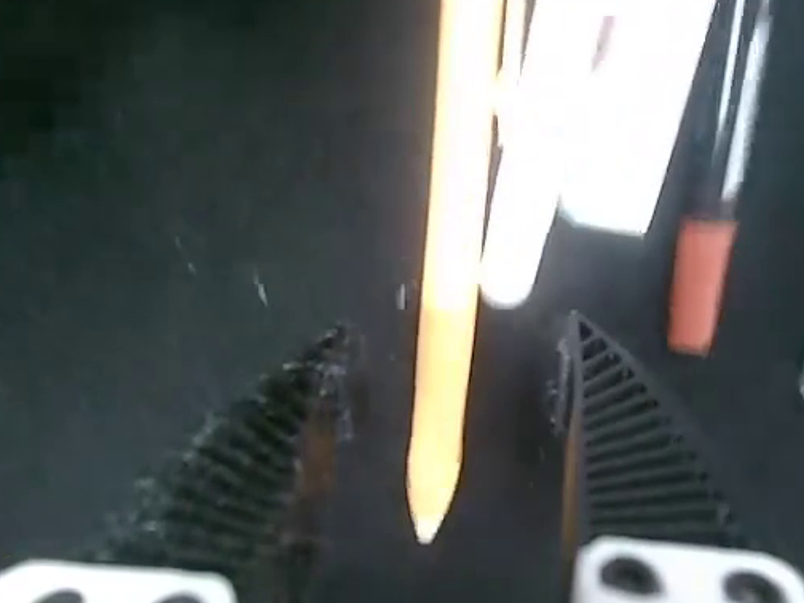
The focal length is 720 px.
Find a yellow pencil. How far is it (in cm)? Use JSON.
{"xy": [461, 117], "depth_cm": 13.0}
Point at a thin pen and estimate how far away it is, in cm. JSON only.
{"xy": [704, 281], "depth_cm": 14.6}
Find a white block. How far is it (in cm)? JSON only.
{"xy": [645, 35], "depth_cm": 13.0}
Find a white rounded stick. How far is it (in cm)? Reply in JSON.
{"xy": [525, 193], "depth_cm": 13.7}
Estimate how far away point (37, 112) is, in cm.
13.2
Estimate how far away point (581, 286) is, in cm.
15.3
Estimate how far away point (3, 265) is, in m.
0.139
